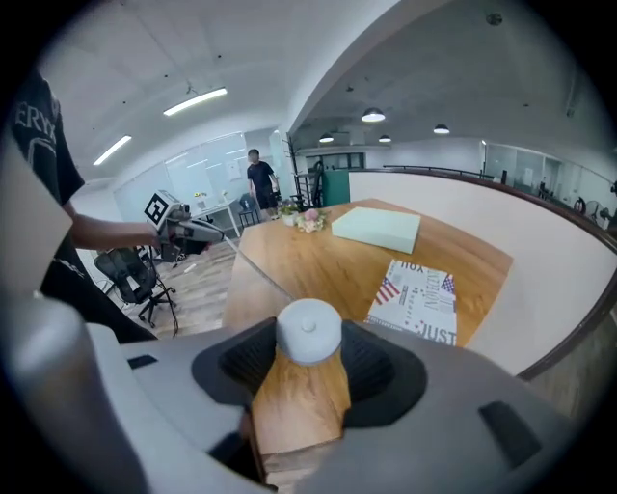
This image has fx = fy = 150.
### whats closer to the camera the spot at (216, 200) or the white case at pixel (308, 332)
the white case at pixel (308, 332)

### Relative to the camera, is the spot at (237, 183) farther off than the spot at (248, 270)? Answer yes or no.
yes

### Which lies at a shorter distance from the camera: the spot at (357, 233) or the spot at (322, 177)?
the spot at (357, 233)

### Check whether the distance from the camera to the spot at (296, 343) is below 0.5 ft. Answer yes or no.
yes

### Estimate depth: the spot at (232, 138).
around 9.0 ft

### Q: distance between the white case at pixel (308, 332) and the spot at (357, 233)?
around 1.6 ft

